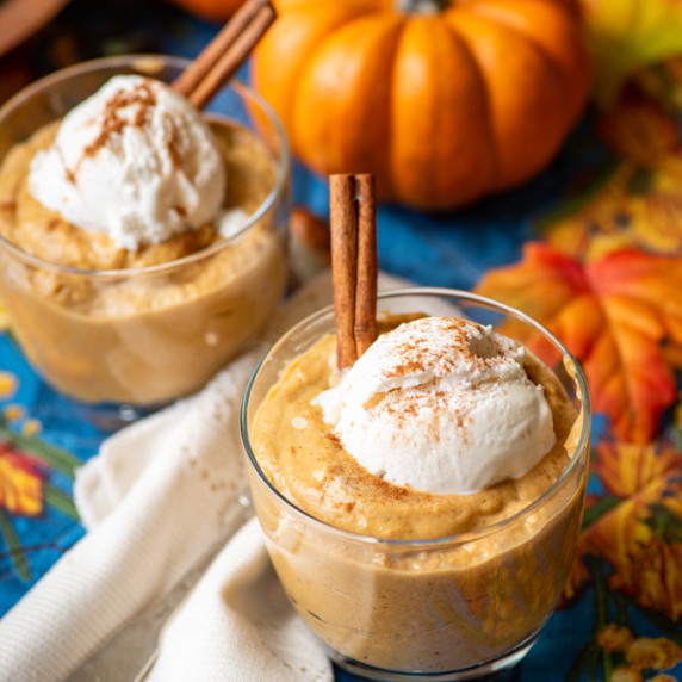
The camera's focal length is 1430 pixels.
From the image, the width of the whipped cream dollop at x=440, y=408 is estimated at 5.4 centimetres.
The true width of the glass rim at x=445, y=539 is 8.0 centimetres.
Side to side, the width of the cinnamon stick at x=353, y=264 is about 1.2 centimetres.
The cinnamon stick at x=353, y=264 has a depth from the camera of 36.9 centimetres.
